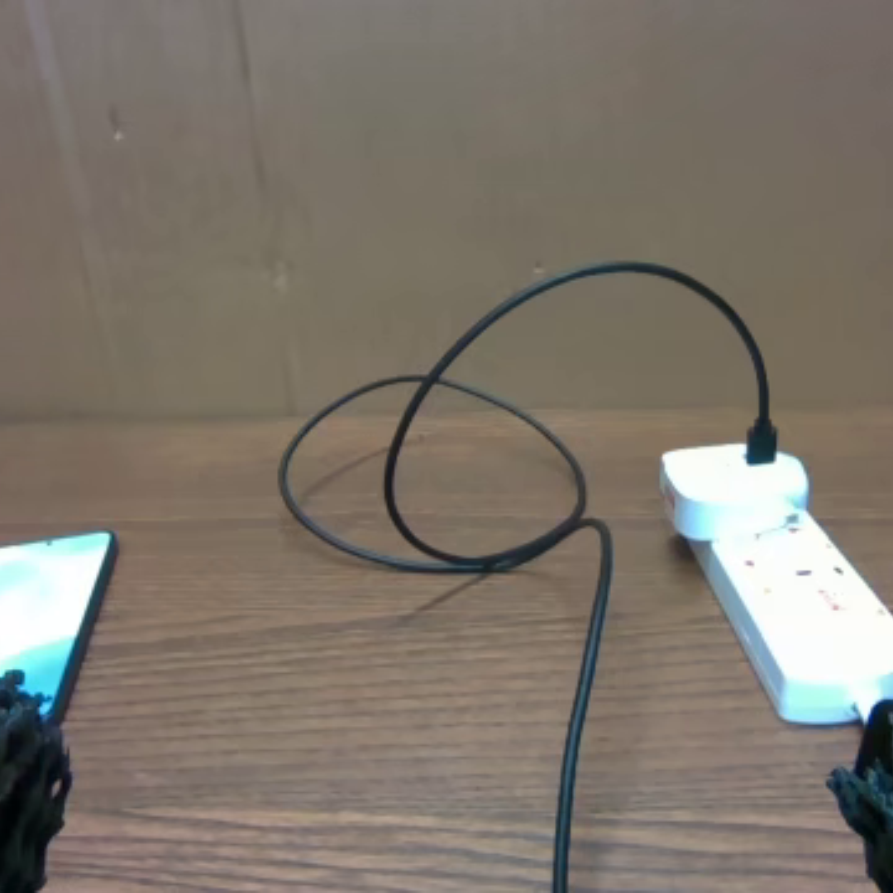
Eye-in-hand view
the phone along-axis offset from the fingertips (mm): 262
the phone side relative to gripper (left/right): left
